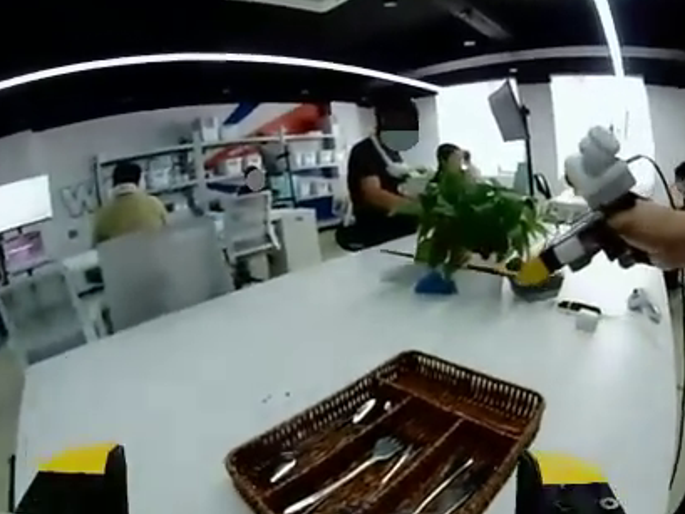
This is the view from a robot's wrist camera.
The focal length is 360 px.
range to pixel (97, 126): 11.7 ft.
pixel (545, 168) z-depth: 14.9 ft.
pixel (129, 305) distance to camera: 3.4 ft.
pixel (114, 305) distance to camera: 3.3 ft.
